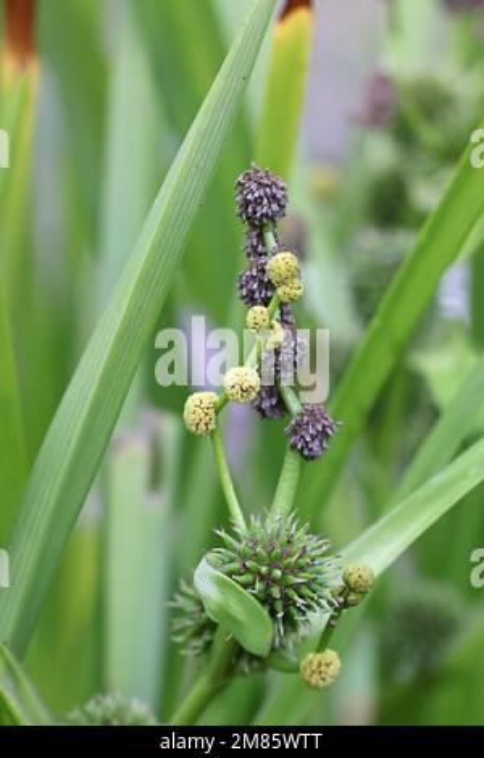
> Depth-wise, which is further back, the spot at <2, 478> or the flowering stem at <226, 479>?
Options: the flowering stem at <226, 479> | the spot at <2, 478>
the spot at <2, 478>
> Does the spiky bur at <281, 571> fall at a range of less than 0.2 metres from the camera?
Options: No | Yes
No
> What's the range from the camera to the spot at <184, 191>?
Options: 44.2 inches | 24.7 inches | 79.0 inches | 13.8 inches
13.8 inches
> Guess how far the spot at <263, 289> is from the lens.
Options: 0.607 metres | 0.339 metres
0.339 metres
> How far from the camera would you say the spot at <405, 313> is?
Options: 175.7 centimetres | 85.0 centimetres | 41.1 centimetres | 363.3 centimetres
41.1 centimetres
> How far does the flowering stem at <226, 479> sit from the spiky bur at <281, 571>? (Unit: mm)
18 millimetres
